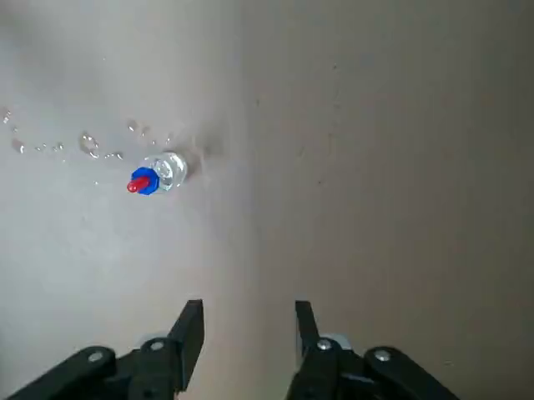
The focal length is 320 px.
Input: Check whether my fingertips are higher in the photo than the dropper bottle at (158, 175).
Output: Nope.
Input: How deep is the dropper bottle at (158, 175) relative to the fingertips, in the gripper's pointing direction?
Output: Around 10.7 inches.
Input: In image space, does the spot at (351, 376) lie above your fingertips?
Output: Nope.
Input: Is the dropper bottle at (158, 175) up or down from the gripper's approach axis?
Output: Up.
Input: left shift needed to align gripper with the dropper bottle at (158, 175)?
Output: Yep.
